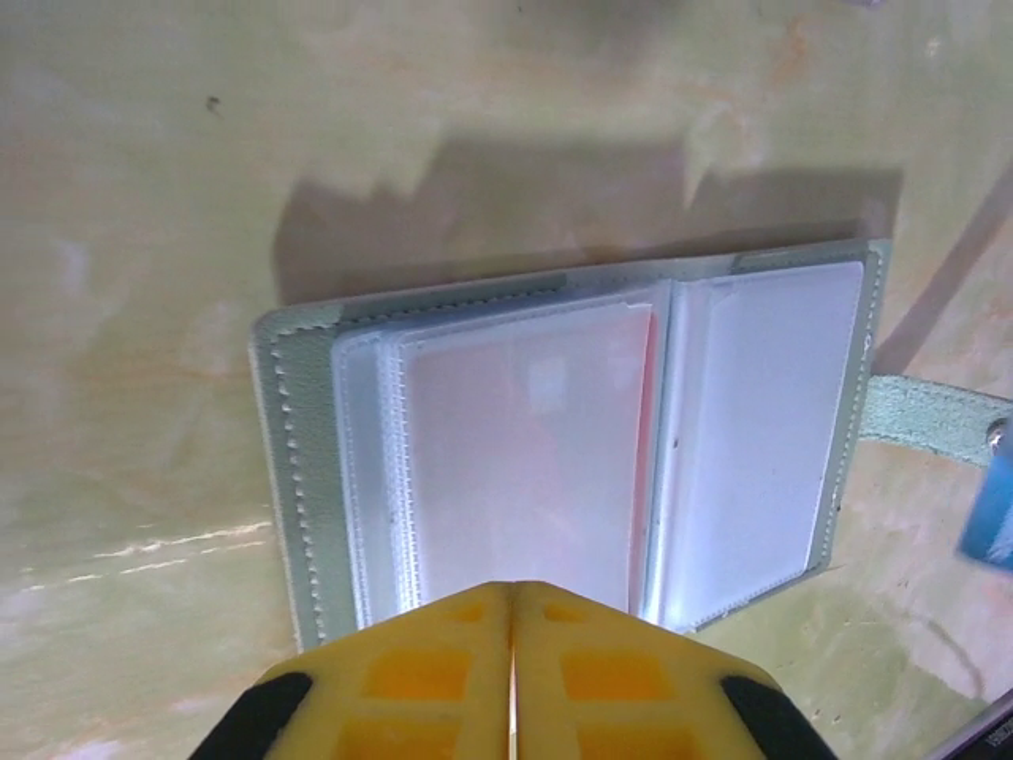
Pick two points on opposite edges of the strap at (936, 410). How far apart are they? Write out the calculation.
True span ≈ 2.0 cm
Edges: (927, 450), (943, 385)
Span in the image = sqrt((943 - 927)^2 + (450 - 385)^2) = 67 px
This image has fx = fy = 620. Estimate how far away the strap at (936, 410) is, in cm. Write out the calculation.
Depth = focal length * true span / span in the image = 620 * 2.0 / 67 = 18.5 cm
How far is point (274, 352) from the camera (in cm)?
9.7
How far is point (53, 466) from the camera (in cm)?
8.8
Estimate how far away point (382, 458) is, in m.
0.10
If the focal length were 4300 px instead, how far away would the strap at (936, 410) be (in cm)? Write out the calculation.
Depth = focal length * true span / span in the image = 4300 * 2.0 / 67 = 128.4 cm
